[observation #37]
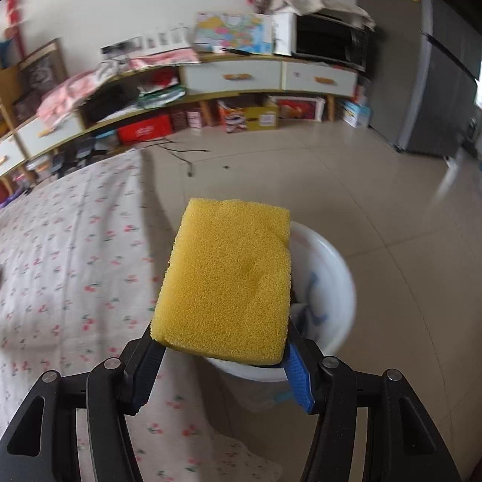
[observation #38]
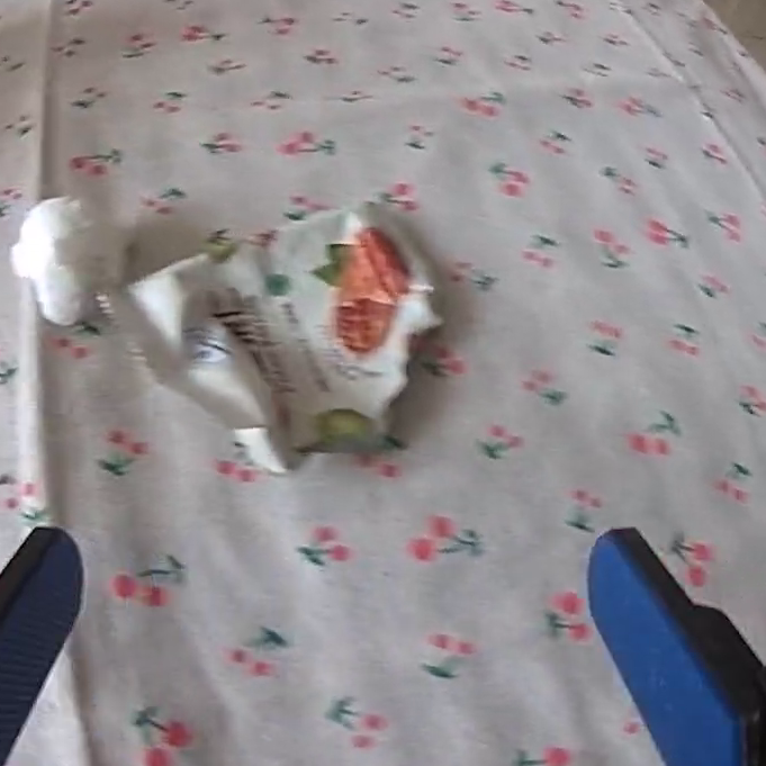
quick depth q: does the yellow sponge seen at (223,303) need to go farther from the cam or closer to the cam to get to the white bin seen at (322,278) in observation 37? Farther.
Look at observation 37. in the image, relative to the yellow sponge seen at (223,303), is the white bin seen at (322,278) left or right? Right.
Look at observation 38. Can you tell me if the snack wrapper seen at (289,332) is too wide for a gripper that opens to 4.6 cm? Yes.
